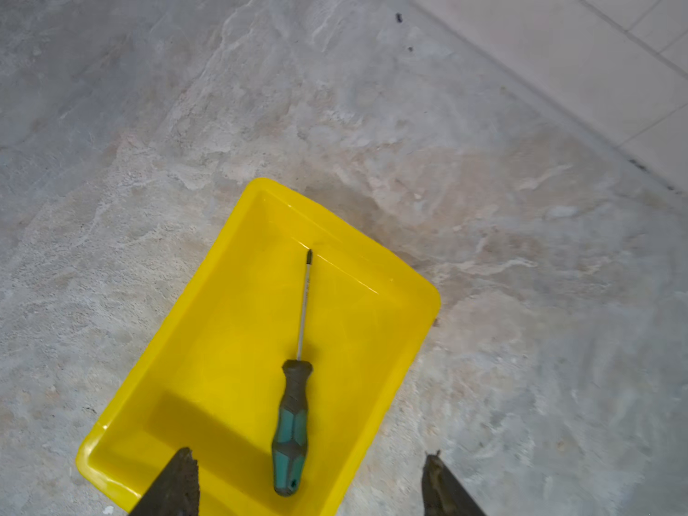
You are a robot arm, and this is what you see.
| axial distance tip to the screwdriver at x=292, y=420 (mm) | 137 |
| the screwdriver at x=292, y=420 side relative to gripper (left/right) | left |
